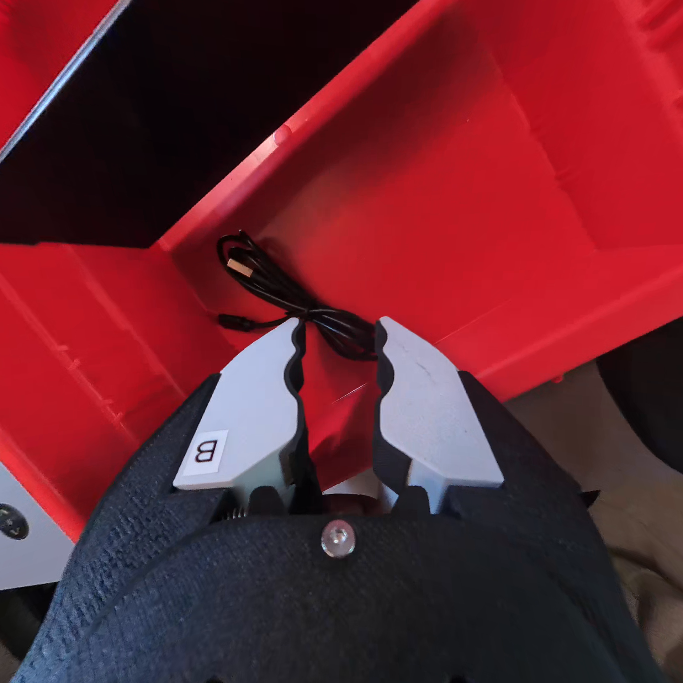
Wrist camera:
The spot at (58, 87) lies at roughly 7 cm from the camera.
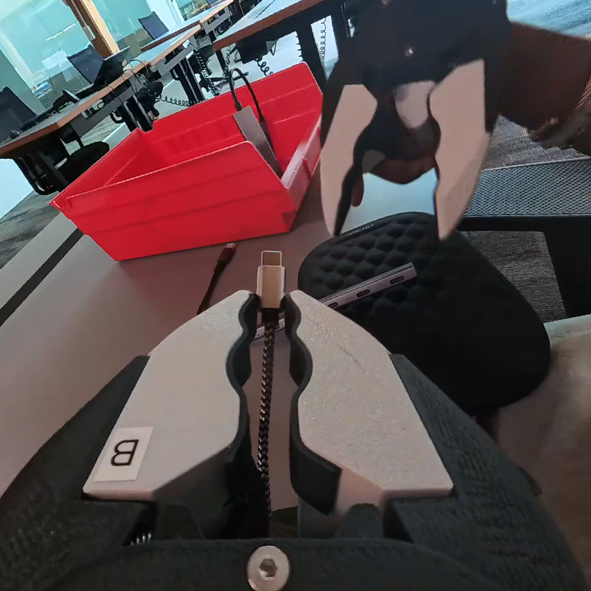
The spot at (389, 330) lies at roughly 22 cm from the camera.
